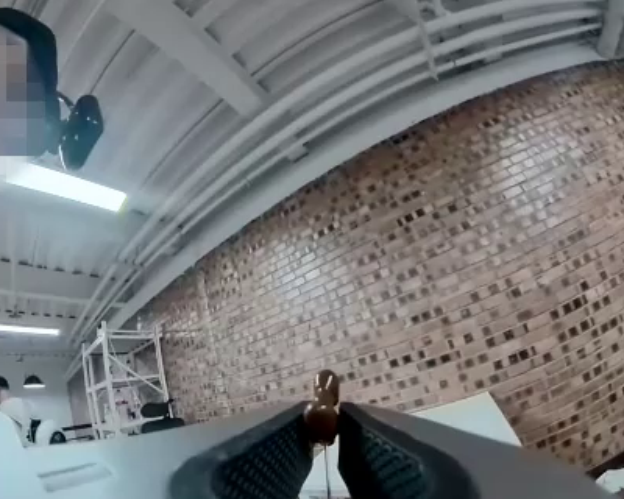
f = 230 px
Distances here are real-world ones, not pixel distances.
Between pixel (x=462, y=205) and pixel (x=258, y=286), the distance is 1.43 m.
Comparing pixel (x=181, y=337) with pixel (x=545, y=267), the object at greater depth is pixel (x=181, y=337).
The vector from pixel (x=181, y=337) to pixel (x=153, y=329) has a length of 0.57 m.
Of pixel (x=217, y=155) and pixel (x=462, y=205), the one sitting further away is pixel (x=217, y=155).
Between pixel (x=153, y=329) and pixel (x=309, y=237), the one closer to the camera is pixel (x=309, y=237).
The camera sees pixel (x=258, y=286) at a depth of 1.71 m.
